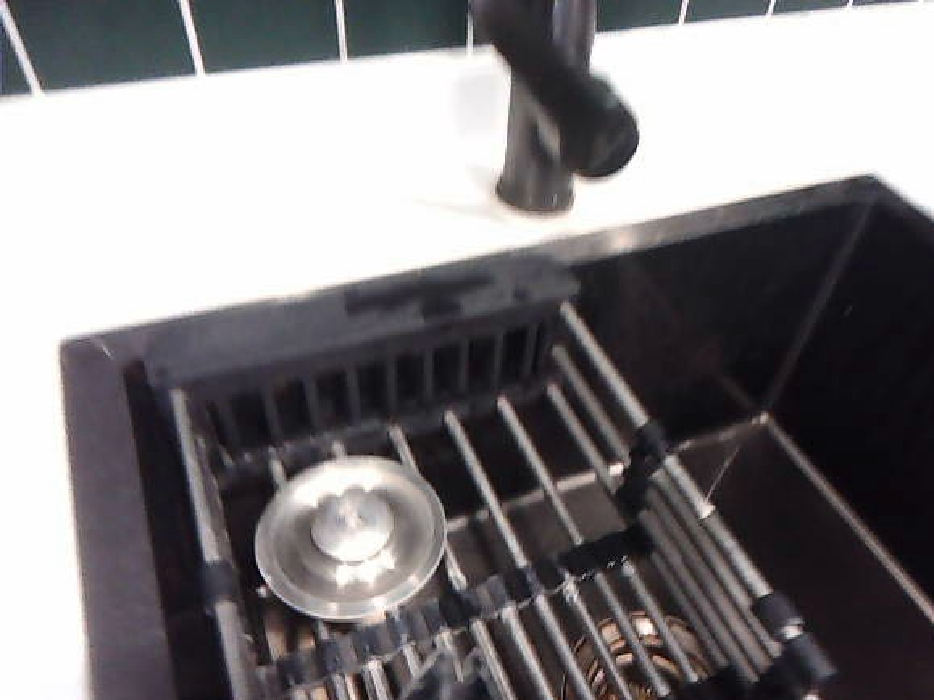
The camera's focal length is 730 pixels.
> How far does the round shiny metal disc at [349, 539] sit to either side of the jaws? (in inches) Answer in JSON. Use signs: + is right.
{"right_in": -3.0}
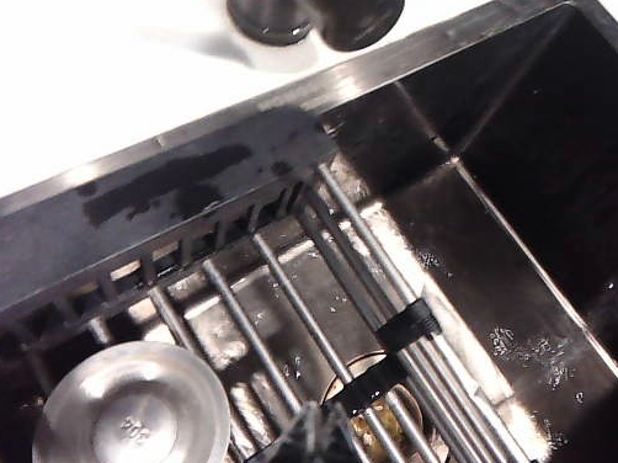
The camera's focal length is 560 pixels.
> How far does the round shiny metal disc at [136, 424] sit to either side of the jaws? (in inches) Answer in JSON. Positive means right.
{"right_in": -4.1}
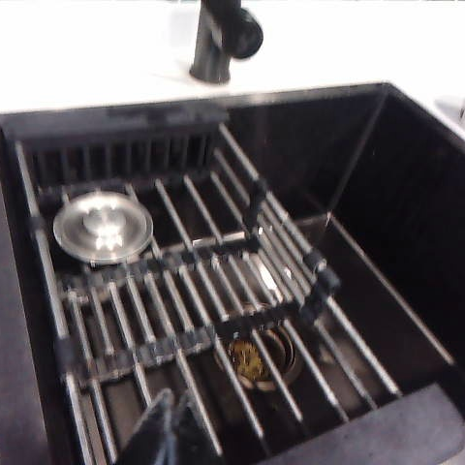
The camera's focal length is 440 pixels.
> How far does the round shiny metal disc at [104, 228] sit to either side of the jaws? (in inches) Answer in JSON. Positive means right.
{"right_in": -3.7}
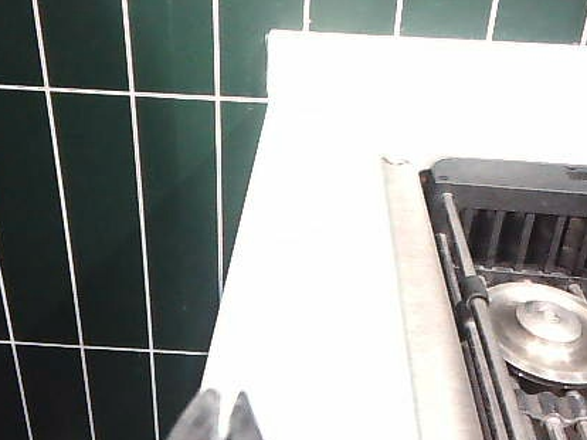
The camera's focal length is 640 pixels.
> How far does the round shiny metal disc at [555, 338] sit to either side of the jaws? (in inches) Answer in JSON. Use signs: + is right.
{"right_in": 6.3}
